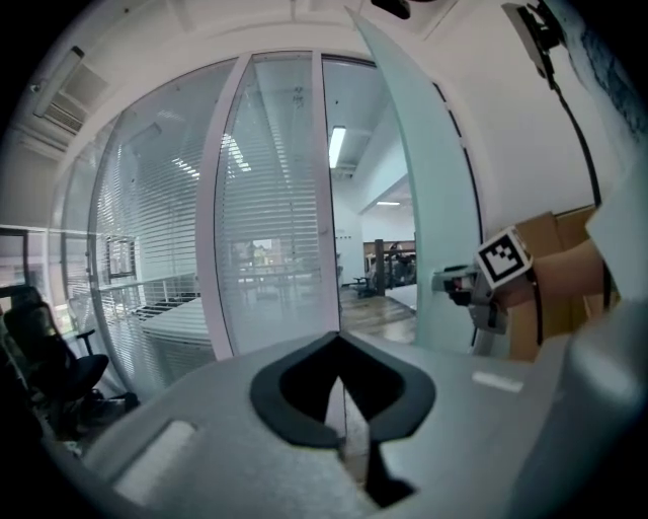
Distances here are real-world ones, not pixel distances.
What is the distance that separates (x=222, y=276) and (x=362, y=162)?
3638mm

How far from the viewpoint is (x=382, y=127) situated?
2079mm

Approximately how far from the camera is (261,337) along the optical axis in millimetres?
489

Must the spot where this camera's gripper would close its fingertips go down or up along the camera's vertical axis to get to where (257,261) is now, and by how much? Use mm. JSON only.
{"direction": "up", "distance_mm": 37}

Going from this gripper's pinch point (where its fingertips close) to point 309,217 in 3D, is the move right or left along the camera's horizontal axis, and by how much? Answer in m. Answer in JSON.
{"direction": "left", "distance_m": 0.080}

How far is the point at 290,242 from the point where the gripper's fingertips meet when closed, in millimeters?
423

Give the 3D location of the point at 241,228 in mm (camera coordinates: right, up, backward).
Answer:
(-301, 94, -466)

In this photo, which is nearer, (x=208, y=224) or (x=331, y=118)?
(x=208, y=224)

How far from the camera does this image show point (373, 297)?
2.988 m

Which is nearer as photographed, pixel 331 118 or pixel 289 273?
pixel 289 273

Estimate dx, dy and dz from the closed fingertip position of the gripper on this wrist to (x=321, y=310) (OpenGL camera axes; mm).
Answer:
(-40, -139, -407)

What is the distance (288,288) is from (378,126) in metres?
3.142

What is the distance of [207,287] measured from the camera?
0.435 metres

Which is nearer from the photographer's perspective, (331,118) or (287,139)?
(287,139)

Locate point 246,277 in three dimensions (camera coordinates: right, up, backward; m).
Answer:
(-0.285, -0.071, -0.475)

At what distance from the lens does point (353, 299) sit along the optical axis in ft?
9.806

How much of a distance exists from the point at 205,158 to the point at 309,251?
54.3 centimetres

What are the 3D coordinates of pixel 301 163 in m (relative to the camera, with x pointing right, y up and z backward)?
(-0.105, 0.332, -0.490)

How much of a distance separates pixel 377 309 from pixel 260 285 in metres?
2.292

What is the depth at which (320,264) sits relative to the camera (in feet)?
1.675

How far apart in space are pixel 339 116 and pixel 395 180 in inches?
61.10

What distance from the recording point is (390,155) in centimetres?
208.2

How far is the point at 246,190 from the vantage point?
46.4 cm

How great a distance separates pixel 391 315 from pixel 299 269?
2.084 m

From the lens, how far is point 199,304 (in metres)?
0.438
